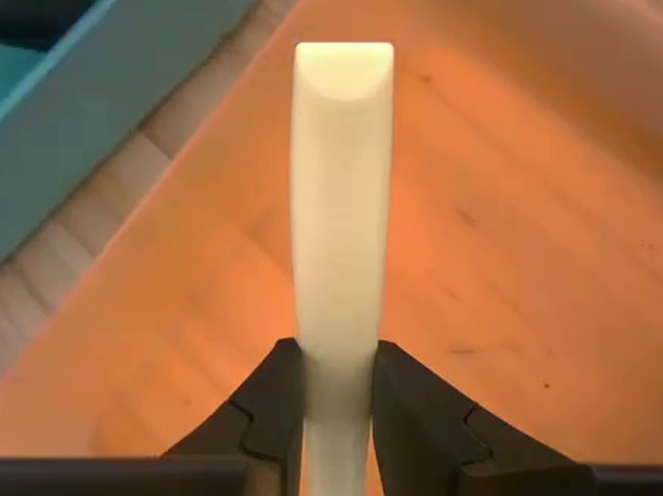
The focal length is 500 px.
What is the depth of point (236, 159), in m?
0.194
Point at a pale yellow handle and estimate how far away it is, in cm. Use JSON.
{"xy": [344, 70], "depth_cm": 8.6}
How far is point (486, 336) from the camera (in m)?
0.187
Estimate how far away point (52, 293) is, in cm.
23.0
